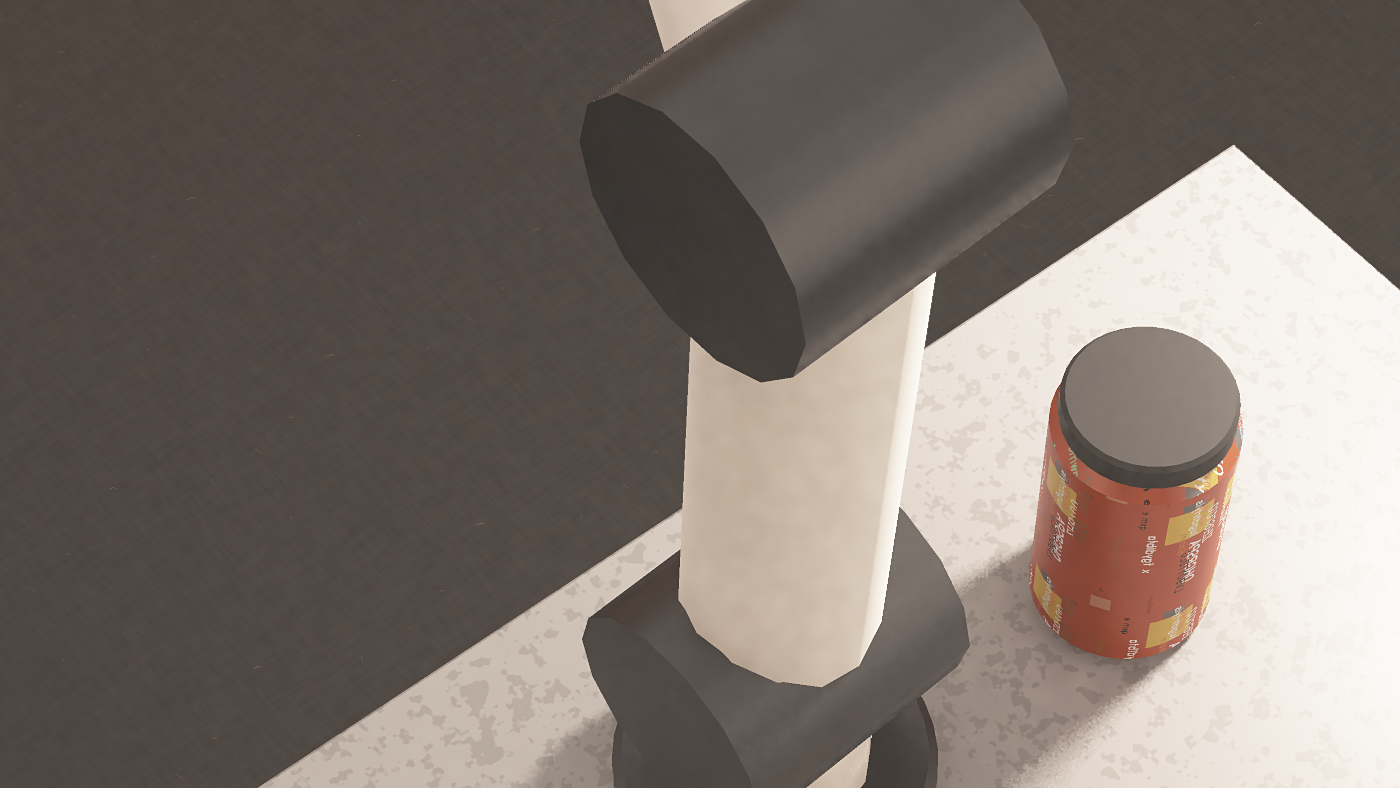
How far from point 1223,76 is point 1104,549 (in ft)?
4.704

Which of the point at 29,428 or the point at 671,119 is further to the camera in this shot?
the point at 29,428

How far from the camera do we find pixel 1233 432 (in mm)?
1331

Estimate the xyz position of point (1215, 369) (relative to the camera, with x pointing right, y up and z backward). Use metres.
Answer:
(0.212, 0.010, -1.347)

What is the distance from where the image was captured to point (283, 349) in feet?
8.494

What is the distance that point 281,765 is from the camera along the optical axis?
93.45 inches

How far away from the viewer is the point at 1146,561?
53.88 inches

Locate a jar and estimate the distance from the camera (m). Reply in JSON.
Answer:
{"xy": [1135, 491], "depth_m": 1.333}

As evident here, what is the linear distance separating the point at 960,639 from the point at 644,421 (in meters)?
1.258

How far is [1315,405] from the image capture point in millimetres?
1517

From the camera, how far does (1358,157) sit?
2.685 meters

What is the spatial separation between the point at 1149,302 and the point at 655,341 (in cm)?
106.4

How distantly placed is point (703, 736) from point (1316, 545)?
0.354 m

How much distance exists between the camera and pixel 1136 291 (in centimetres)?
155.7

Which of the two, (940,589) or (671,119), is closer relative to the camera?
(671,119)

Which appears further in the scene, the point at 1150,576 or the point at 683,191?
the point at 1150,576

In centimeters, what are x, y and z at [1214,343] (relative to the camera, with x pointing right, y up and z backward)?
(24.1, 2.4, -153.8)

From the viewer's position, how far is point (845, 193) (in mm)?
972
